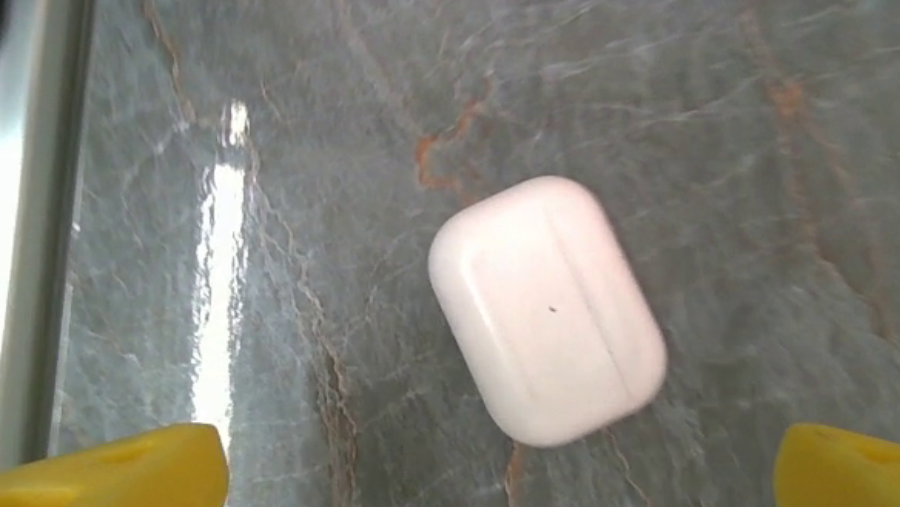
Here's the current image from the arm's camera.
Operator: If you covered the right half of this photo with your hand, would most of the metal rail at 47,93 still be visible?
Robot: yes
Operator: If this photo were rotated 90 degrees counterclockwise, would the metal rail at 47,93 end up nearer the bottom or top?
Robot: bottom
